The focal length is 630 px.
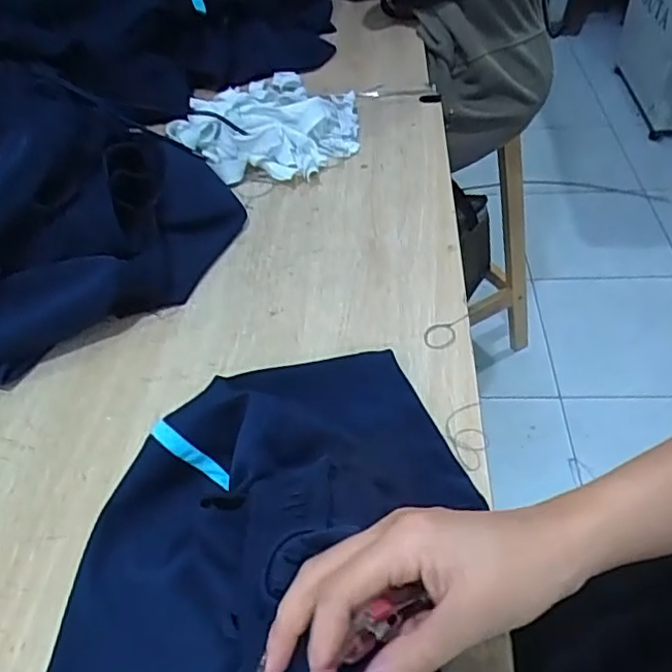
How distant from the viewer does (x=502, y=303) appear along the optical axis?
4.546ft

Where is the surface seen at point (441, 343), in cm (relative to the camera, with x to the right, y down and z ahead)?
(8.4, 0.6, 49.9)

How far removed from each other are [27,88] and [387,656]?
53.1 centimetres

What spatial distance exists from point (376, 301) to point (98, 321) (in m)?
0.23

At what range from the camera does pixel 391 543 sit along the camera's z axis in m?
0.28

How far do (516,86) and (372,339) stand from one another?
0.58 metres

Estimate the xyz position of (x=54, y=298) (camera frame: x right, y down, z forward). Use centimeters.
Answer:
(-22.4, -3.0, 50.0)

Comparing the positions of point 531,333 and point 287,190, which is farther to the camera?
point 531,333

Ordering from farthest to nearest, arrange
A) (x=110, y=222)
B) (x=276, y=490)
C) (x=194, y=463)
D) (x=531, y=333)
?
(x=531, y=333)
(x=110, y=222)
(x=194, y=463)
(x=276, y=490)

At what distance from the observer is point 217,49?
31.00 inches

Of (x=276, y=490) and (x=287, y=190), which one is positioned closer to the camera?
(x=276, y=490)

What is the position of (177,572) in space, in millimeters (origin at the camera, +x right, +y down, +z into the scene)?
(-92, 137, 364)

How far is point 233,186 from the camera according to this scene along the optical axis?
0.65 meters

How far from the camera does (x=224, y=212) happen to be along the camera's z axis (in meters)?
0.61

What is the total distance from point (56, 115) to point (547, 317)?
4.183 feet

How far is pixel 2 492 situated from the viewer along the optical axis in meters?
0.43

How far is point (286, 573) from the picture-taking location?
0.30m

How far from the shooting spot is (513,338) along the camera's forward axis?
4.885ft

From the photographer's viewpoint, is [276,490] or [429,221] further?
[429,221]

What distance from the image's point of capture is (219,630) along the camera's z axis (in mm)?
335

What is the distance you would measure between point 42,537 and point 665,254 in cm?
173.0

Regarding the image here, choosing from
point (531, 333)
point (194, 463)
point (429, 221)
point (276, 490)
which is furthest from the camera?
point (531, 333)

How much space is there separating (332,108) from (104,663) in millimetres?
585
